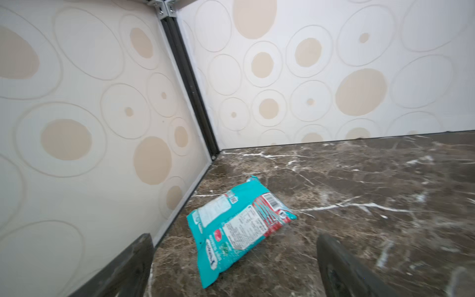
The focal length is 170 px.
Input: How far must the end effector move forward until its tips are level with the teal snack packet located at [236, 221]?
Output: 5.2 in.
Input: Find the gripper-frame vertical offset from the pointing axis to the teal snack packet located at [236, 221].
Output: Down 5.3 in.
